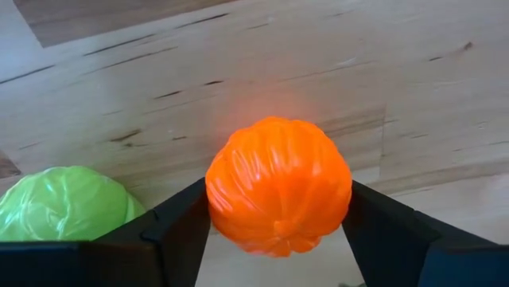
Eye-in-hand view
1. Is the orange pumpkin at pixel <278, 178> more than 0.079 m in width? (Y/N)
N
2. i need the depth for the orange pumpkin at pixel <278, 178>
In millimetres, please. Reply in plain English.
The distance from the camera to the orange pumpkin at pixel <278, 178> is 77 mm.
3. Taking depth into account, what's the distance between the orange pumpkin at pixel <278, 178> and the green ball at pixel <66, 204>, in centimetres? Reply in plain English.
From the orange pumpkin at pixel <278, 178> to the green ball at pixel <66, 204> it is 6.7 cm.
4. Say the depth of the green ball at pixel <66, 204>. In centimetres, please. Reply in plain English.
The green ball at pixel <66, 204> appears at a camera distance of 8.0 cm.
